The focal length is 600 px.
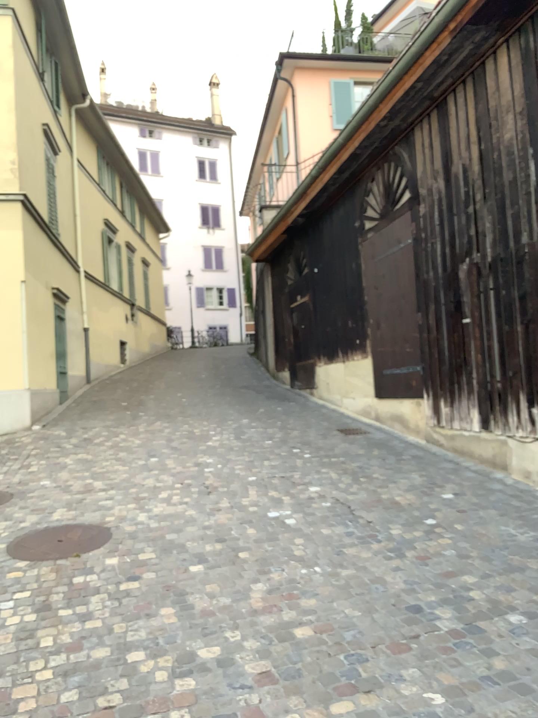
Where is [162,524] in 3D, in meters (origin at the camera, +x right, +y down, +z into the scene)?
(-0.85, 1.32, 4.77)

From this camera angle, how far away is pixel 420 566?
3.77 m

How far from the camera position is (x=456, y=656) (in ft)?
9.02

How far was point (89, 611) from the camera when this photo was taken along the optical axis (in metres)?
3.32

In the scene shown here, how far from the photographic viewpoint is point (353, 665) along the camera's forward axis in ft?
8.91

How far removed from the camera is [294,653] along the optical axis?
283 centimetres

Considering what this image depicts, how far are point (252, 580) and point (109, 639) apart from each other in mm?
942

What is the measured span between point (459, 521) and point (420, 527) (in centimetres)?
34

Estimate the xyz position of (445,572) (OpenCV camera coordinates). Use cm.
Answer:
(107, 131, 368)

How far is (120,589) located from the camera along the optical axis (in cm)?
359

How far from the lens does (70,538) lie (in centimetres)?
449

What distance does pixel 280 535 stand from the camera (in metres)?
4.41

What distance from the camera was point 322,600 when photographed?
3352 mm

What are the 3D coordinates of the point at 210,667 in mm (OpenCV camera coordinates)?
(-273, 1412, 2748)
